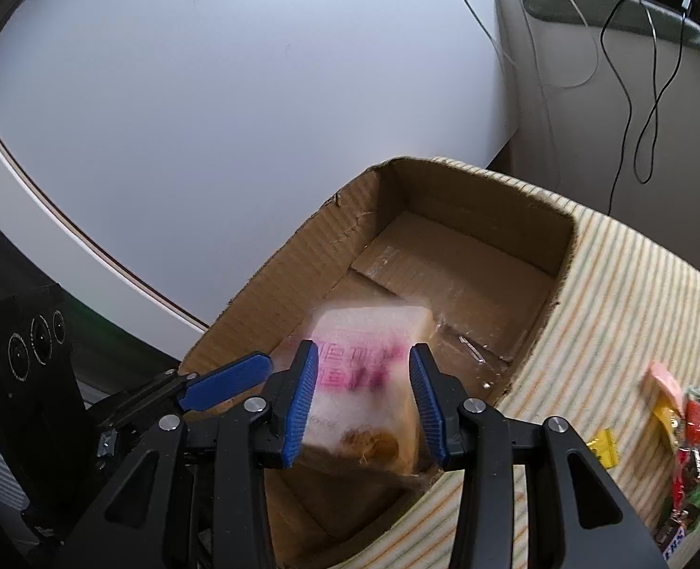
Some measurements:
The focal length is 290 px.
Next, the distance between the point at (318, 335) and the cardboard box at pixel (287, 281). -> Straight line: 59 mm.
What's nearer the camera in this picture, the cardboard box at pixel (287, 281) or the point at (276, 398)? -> Going with the point at (276, 398).
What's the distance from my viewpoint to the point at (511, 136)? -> Depth: 450 mm.
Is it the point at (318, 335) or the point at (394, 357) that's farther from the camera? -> The point at (318, 335) is farther.
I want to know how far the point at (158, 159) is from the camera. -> Roughly 155 mm.
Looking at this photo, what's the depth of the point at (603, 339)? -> Somewhere near 136 mm.
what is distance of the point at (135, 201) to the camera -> I'd estimate 157 mm.
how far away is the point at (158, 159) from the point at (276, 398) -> Best guess: 179 mm.
